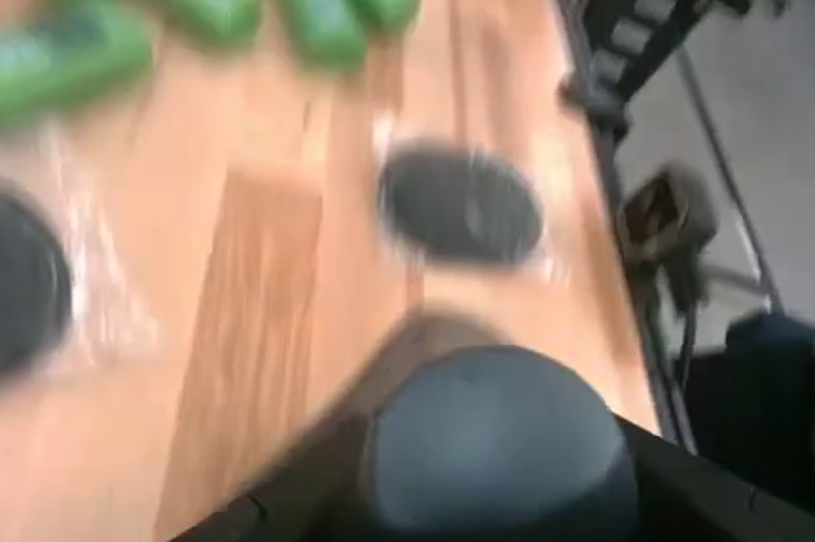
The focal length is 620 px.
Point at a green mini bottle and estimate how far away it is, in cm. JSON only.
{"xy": [321, 19], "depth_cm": 33.6}
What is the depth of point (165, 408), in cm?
22.2
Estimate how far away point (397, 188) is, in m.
0.323
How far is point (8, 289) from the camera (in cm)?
20.7
